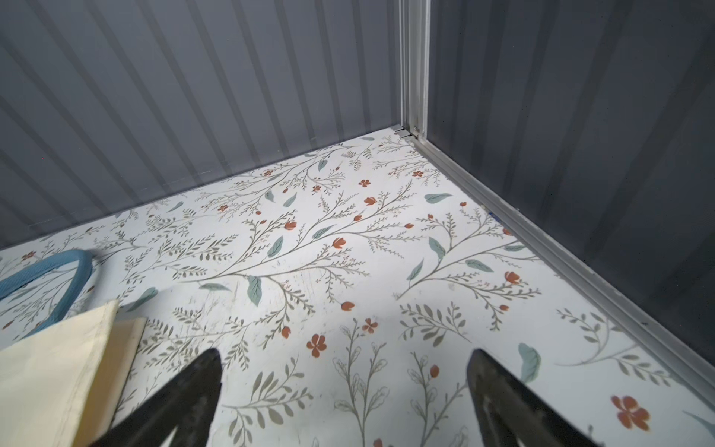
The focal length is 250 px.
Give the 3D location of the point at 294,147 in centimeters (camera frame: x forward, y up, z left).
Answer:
(48.2, 12.9, 10.0)

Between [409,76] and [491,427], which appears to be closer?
[491,427]

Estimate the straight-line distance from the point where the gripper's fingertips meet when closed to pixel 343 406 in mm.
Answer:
102

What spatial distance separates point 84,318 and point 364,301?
259mm

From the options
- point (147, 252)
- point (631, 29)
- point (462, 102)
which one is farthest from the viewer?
point (462, 102)

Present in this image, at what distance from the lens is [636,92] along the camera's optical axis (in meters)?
0.195

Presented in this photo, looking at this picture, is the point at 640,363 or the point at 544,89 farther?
the point at 544,89

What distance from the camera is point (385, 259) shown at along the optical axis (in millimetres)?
253

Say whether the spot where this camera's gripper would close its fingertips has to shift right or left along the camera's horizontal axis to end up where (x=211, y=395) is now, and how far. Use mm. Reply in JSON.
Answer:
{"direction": "left", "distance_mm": 44}

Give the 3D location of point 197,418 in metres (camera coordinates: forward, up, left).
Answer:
(0.075, -0.056, 0.045)

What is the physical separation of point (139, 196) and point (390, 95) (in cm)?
49.7

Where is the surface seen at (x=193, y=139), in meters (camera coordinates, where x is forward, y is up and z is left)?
(0.440, 0.130, 0.268)

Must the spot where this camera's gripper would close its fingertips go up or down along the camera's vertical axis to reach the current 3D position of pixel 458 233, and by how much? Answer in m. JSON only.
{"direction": "up", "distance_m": 0.037}

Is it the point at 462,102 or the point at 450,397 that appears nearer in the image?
the point at 450,397

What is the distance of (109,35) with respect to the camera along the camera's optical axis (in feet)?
1.120

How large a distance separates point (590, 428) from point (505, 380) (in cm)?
12.8

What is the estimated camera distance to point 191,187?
0.438 m

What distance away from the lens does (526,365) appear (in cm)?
17.1

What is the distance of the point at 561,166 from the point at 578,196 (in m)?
0.033

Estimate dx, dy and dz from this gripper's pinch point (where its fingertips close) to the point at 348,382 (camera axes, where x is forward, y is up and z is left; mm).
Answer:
(86, -59, 0)

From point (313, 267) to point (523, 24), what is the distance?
32.9 cm

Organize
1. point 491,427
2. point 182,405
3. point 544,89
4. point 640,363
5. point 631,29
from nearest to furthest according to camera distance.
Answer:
1. point 182,405
2. point 491,427
3. point 640,363
4. point 631,29
5. point 544,89

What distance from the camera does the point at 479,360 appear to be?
0.095m

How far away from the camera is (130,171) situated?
443mm

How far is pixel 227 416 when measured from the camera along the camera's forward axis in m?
0.178

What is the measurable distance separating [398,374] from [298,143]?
408mm

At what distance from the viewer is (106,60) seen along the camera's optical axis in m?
0.356
